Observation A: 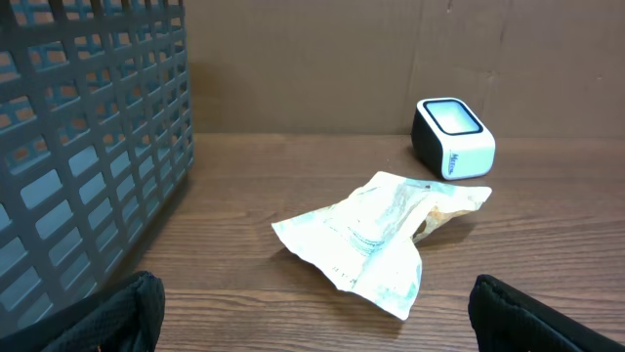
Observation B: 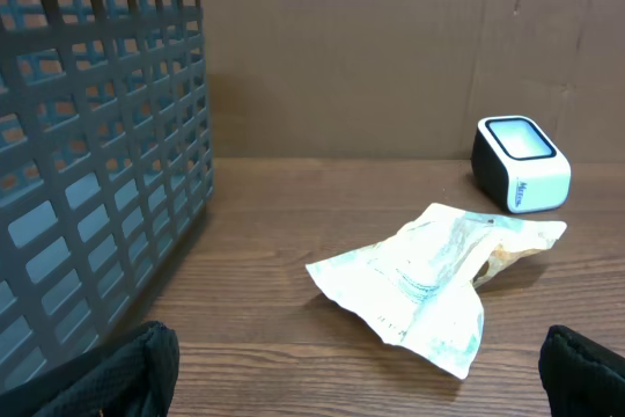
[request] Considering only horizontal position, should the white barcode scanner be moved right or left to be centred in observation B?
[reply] left
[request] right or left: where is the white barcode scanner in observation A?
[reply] right
